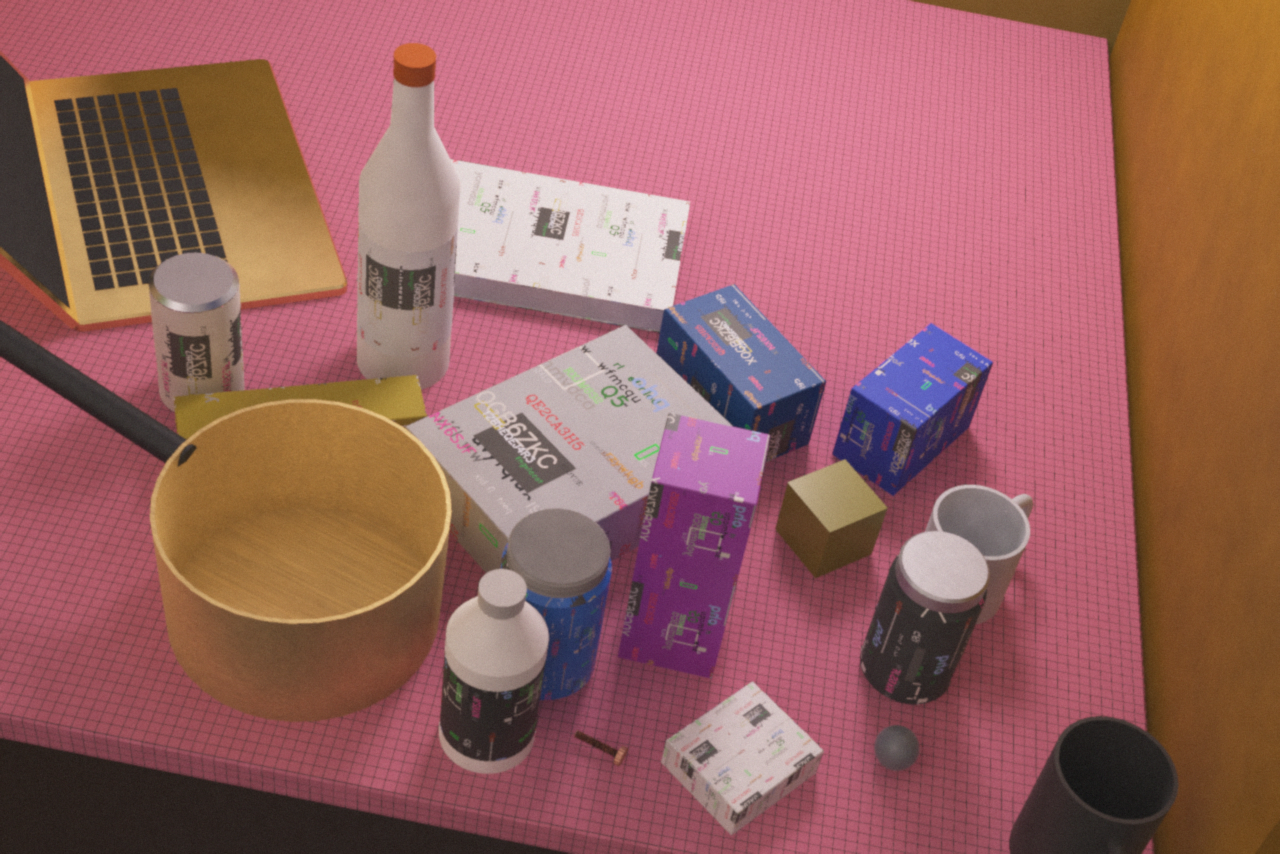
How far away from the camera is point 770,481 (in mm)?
1434

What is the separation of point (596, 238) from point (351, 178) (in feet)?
0.787

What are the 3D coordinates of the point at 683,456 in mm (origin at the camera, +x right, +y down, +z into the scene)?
(29, 19, 1175)

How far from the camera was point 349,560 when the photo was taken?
1321 millimetres

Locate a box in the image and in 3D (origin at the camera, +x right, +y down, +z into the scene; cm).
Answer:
(911, 408), at (21.3, -1.4, 139.9)

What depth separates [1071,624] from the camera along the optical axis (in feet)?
4.492

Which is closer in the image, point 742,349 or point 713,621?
point 713,621

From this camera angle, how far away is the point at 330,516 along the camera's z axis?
4.420 feet

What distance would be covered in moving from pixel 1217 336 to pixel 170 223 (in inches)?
34.25

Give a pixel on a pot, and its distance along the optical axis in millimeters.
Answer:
[284, 545], 1323 millimeters

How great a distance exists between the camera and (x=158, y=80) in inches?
65.96

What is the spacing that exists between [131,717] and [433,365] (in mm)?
384

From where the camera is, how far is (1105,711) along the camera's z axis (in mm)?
1316

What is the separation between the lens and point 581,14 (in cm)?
185.9

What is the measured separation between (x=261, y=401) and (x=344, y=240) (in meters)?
0.247

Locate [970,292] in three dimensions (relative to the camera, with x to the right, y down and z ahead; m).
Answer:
(0.301, -0.123, 1.627)

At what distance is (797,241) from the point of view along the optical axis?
1647 millimetres

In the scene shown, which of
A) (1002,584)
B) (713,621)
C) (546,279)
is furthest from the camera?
(546,279)

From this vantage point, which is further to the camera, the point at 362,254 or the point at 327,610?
the point at 362,254
